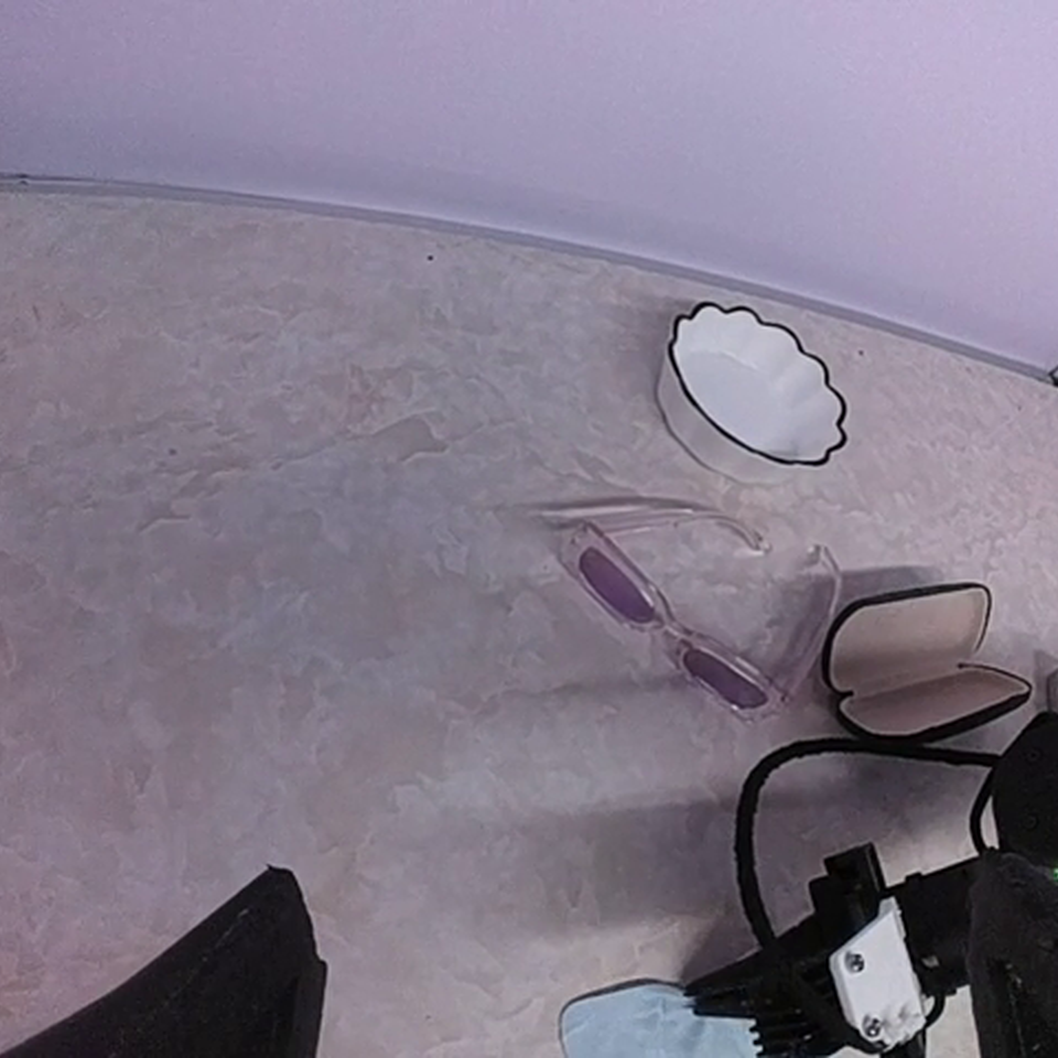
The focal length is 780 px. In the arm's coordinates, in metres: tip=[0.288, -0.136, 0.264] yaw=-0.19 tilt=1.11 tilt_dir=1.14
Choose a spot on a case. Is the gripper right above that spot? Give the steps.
Case: pixel (907, 677)
Where the gripper would land: (389, 960)
Error right in the image ≈ 0.312 m
Error up in the image ≈ 0.180 m
Image right, in the arm's axes = (cos(yaw), sin(yaw)) = (cos(-0.19), sin(-0.19)) = (0.982, -0.189)
Image up, in the arm's axes = (-sin(yaw), cos(yaw)) = (0.189, 0.982)
Move = error right · image right + error up · image up = 0.312 · (0.982, -0.189) + 0.180 · (0.189, 0.982) = (0.340, 0.118) m
Goal = tip + move = (0.288, -0.136) + (0.340, 0.118) = (0.628, -0.018) m
Length of the move = √(0.340² + 0.118²) = 0.360 m
Lined up (within 0.02 m)? 0.360 ≥ 0.02, so no
